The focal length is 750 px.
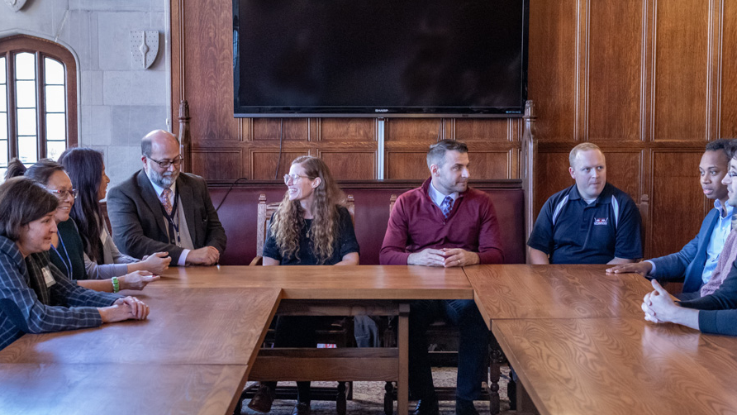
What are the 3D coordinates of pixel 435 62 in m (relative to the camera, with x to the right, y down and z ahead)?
(0.48, -1.05, 5.41)

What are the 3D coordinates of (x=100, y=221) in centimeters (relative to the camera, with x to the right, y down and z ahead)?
(-119, 6, 336)

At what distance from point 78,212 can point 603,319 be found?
7.24 feet

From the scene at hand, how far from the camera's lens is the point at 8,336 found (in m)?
2.25

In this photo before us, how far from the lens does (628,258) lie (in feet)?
12.5

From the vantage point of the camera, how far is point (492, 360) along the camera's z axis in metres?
3.55

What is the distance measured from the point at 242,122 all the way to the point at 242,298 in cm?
303

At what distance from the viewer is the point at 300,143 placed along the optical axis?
5.52 m

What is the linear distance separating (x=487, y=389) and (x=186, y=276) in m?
1.48

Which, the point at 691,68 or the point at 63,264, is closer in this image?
the point at 63,264

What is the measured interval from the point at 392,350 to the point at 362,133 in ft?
8.87

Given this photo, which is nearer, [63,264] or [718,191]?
[63,264]

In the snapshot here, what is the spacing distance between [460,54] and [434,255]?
2.42 metres

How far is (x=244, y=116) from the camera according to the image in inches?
216

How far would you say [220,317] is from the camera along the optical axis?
238 centimetres

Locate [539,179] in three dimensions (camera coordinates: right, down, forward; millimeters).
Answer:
(1262, -204, 5498)

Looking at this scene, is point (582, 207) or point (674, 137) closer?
point (582, 207)

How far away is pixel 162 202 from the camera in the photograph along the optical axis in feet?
12.9

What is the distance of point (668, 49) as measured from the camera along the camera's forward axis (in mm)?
5430

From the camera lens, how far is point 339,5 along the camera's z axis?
17.6ft

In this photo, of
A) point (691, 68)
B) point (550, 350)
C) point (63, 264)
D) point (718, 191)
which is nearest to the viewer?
point (550, 350)

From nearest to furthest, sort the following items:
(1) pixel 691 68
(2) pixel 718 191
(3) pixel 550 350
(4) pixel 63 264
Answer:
1. (3) pixel 550 350
2. (4) pixel 63 264
3. (2) pixel 718 191
4. (1) pixel 691 68

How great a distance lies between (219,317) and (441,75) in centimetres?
346
